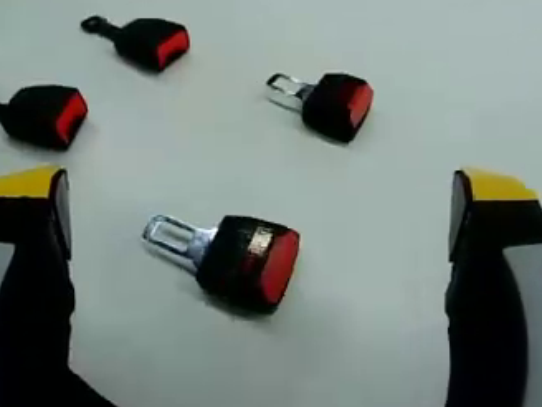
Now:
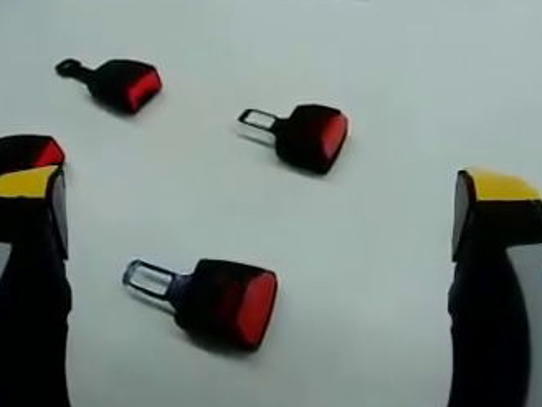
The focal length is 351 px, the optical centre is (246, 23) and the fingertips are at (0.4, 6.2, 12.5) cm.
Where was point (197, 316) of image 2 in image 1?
[217, 276]
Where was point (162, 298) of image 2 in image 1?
[184, 255]
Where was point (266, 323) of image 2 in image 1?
[286, 283]
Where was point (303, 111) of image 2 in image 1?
[330, 79]
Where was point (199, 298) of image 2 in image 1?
[221, 257]
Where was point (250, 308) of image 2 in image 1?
[271, 268]
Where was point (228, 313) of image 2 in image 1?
[250, 273]
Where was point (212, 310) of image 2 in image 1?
[234, 269]
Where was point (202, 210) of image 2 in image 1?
[226, 169]
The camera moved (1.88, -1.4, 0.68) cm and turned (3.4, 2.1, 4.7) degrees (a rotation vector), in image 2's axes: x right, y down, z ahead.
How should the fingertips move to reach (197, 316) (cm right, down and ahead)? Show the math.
Match in image 1: (217, 276)
Lens distortion: too large to triangulate
Estimated depth ≈ 13.8 cm
Right of the camera ≈ -2.7 cm
Down from the camera ≈ 15.7 cm
From the fingertips = (right, down, depth) - fingertips = (-2.7, 15.7, 13.8) - (0.4, 6.2, 12.5) = (-3.1, 9.5, 1.3) cm
Between the fingers? no
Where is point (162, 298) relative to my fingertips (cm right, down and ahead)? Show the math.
Match in image 1: (184, 255)
Lens distortion: too large to triangulate
Estimated depth ≈ 16.3 cm
Right of the camera ≈ -5.2 cm
Down from the camera ≈ 17.0 cm
From the fingertips = (right, down, depth) - fingertips = (-5.2, 17.0, 16.3) - (0.4, 6.2, 12.5) = (-5.6, 10.8, 3.8) cm
Between the fingers? no
